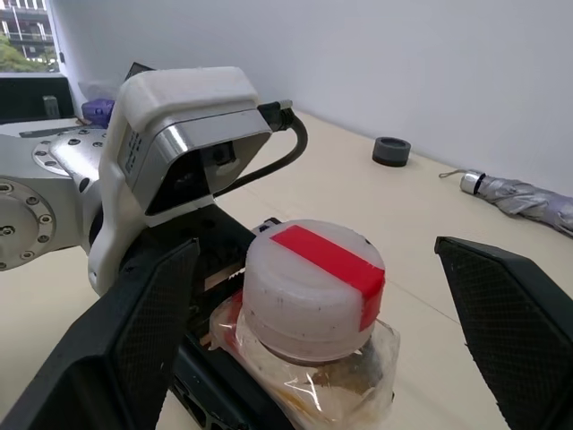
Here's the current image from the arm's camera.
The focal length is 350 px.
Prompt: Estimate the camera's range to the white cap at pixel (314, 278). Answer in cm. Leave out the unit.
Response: 9.6

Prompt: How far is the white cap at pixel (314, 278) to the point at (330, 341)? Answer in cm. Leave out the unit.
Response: 1.8

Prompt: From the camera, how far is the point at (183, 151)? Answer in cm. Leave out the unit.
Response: 9.8

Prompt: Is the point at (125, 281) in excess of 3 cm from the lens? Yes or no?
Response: yes

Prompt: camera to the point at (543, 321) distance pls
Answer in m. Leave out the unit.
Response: 0.063

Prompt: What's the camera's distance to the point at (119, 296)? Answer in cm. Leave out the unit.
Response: 6.8

